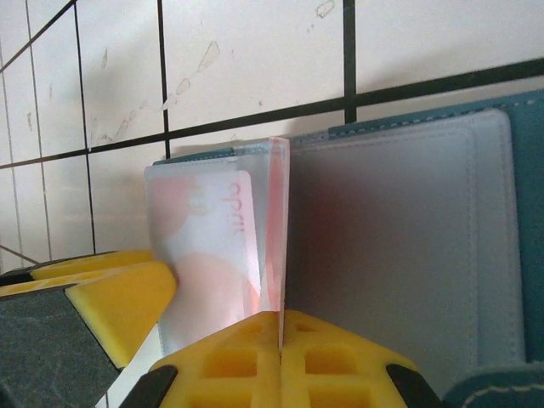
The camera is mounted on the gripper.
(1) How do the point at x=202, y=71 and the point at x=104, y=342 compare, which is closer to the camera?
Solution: point at x=104, y=342
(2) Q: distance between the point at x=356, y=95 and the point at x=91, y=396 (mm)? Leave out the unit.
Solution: 135
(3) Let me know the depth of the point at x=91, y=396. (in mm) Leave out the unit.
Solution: 118
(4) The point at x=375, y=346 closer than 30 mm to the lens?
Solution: No
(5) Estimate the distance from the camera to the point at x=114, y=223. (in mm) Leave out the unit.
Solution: 212
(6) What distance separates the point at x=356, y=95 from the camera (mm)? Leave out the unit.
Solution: 100
